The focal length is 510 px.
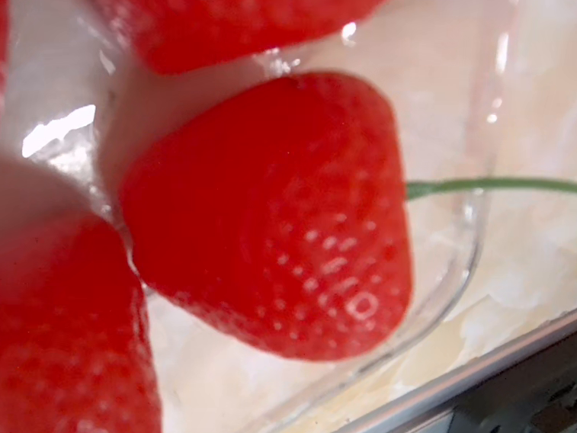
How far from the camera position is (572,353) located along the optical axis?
8.82 inches

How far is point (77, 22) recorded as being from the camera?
2.64 inches

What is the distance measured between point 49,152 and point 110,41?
0.017 m

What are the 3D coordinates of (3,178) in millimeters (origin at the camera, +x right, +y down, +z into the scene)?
(-41, -6, 68)

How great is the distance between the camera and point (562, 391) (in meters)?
0.228

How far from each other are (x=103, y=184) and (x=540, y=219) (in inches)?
5.26

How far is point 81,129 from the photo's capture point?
73 mm

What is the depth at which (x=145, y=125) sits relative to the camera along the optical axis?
0.260ft

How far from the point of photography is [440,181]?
0.134 meters

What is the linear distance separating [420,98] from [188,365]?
0.229 feet

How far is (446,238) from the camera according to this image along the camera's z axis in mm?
147

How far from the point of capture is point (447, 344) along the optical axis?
0.176 m

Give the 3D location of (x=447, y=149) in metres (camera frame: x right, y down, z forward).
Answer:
(0.032, -0.013, 0.130)

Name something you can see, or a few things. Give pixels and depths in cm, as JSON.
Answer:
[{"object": "open container", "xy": [459, 274], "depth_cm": 16.0}]
